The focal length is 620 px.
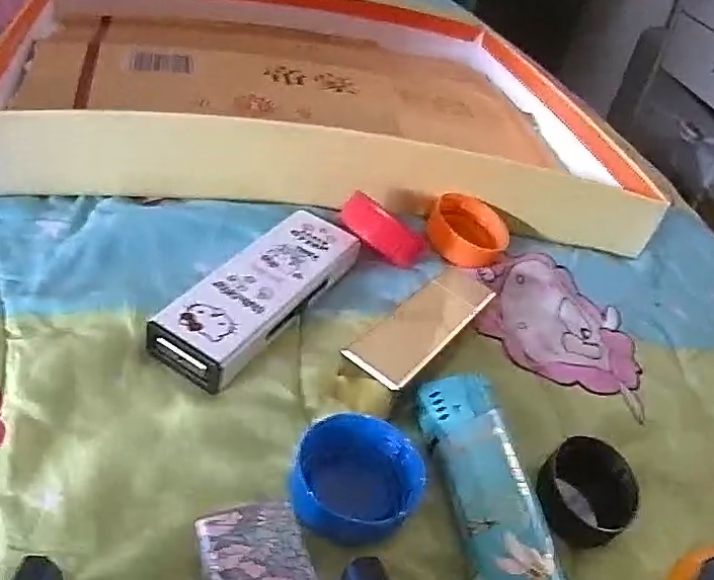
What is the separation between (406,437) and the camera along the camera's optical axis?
0.147 m

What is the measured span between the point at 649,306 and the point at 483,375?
119 mm

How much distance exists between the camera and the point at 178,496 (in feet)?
0.426

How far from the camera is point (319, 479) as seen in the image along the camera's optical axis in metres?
0.141

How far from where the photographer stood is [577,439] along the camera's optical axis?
16.4 cm

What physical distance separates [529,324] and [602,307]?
0.047 metres

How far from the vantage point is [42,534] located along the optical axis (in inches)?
4.39

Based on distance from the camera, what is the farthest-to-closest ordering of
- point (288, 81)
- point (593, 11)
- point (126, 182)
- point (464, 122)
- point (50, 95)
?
point (593, 11) → point (464, 122) → point (288, 81) → point (50, 95) → point (126, 182)

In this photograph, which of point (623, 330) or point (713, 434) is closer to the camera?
point (713, 434)

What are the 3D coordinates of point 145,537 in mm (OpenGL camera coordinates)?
(-44, -52, -120)

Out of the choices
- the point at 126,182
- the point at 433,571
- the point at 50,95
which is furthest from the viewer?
the point at 50,95

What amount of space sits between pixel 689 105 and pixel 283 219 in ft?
5.314

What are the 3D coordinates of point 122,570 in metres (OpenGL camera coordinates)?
(-0.047, -0.057, -0.112)

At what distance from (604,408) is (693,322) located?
4.28 inches

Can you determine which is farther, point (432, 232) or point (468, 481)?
point (432, 232)

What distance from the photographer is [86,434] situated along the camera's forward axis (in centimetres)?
13.4

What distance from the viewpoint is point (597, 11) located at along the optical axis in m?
2.230

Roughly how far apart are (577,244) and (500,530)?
0.570ft

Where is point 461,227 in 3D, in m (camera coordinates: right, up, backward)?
(0.042, 0.025, -0.247)

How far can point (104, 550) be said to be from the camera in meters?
0.114

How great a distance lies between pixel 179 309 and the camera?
162 millimetres

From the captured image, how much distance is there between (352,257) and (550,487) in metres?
0.097

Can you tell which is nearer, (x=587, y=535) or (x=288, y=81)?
(x=587, y=535)
